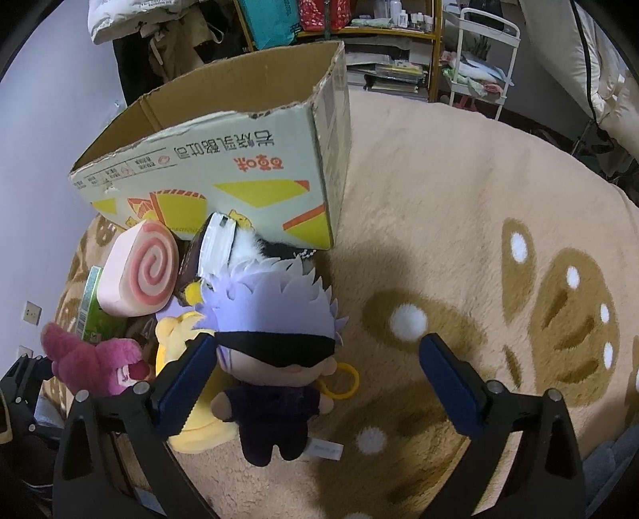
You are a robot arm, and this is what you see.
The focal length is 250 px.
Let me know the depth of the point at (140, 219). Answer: around 179 millimeters
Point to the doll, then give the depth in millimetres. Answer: (276, 347), 107 millimeters
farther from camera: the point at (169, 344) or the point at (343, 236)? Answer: the point at (343, 236)
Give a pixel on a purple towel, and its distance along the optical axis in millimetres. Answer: not found
